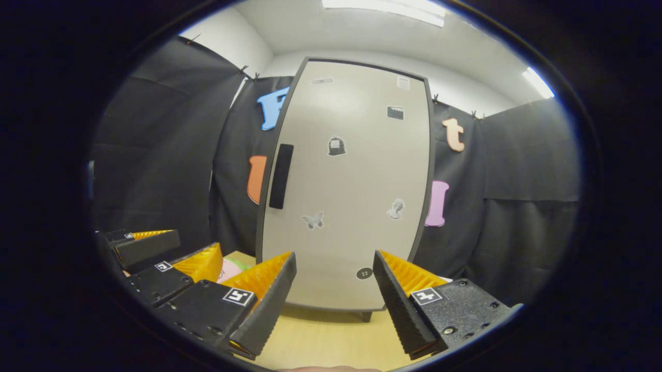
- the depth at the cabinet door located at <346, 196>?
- 33.4 centimeters
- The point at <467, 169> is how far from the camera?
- 78.1 centimeters
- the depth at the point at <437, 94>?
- 74.1 centimeters
